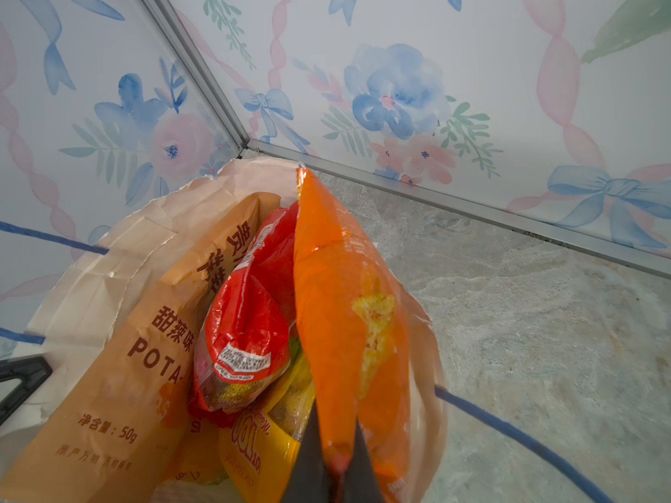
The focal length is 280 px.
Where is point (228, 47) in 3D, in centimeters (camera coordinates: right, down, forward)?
(-18.6, -33.2, 49.1)

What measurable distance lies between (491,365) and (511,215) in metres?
0.22

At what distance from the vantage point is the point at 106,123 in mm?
475

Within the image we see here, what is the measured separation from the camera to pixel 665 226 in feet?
1.16

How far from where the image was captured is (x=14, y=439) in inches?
7.66

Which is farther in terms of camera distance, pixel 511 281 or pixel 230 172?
pixel 511 281

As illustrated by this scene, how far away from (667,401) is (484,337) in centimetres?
18.5

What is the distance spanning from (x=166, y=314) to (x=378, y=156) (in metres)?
0.42

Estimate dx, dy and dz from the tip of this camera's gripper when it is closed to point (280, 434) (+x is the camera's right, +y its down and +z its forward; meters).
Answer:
(-0.043, 0.081, 0.122)

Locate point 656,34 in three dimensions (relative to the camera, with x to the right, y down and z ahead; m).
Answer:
(0.271, -0.170, 0.238)

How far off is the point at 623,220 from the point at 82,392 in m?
0.59

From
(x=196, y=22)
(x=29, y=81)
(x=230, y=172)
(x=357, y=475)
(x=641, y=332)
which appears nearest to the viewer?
(x=357, y=475)

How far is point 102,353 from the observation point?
18.7cm

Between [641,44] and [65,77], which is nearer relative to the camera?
[641,44]

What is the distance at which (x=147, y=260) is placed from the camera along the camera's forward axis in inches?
9.29

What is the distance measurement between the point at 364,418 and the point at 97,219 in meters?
0.61

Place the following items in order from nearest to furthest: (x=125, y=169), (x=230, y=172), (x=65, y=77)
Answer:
(x=230, y=172), (x=65, y=77), (x=125, y=169)

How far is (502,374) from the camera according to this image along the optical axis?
1.172 feet

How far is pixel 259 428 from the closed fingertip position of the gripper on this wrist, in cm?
17.5

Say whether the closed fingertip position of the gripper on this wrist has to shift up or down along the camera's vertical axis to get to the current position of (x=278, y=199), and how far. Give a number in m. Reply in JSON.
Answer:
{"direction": "up", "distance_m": 0.093}

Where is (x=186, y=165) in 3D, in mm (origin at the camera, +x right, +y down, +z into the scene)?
(-330, -178, 624)

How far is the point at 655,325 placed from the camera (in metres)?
0.34

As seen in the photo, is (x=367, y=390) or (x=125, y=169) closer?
(x=367, y=390)

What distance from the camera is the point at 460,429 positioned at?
0.34m

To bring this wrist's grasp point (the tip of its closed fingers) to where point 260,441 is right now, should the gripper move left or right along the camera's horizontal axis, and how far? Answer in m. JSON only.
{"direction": "left", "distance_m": 0.062}

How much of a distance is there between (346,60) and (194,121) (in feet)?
1.26

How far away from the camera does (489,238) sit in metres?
0.43
